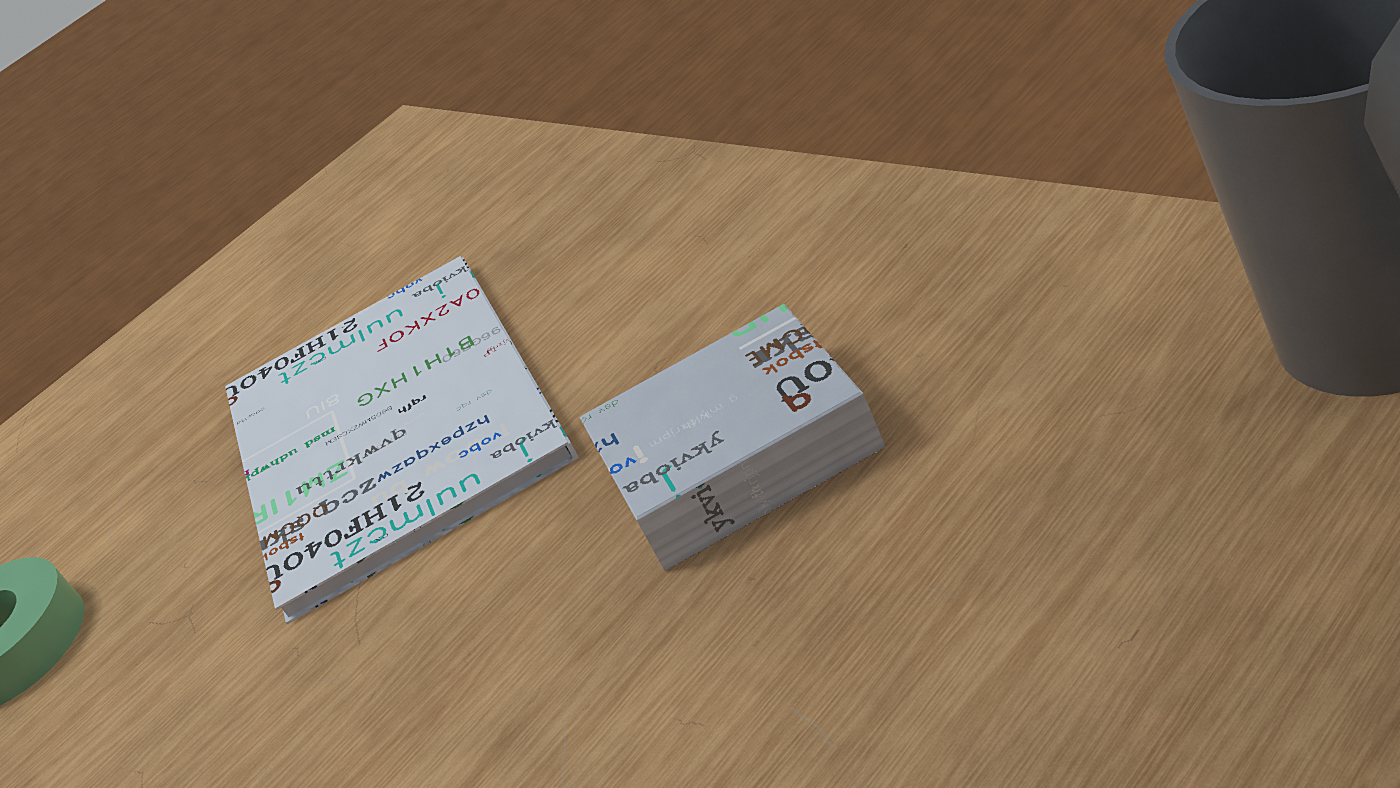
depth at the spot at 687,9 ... 122.4 inches.
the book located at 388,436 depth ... 26.0 inches.
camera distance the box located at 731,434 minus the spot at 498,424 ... -3.6 inches.
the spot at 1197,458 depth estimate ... 19.3 inches.
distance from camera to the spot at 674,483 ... 21.1 inches.
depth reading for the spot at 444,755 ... 20.3 inches.
